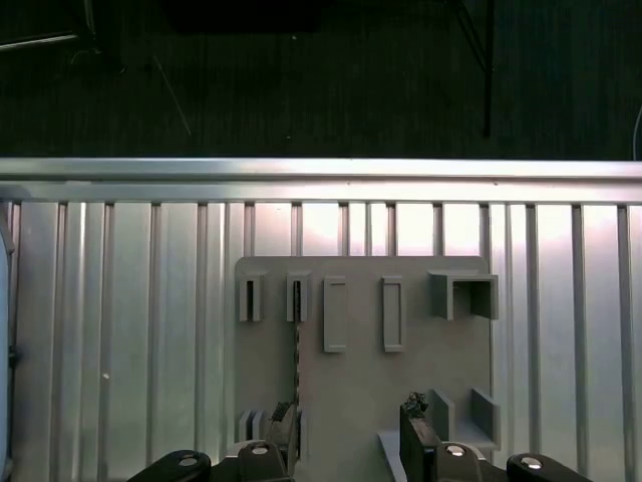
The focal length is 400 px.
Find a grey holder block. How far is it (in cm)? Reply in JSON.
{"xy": [464, 288], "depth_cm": 32.6}
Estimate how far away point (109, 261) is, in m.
0.33
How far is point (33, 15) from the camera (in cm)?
112.8
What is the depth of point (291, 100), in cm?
114.3
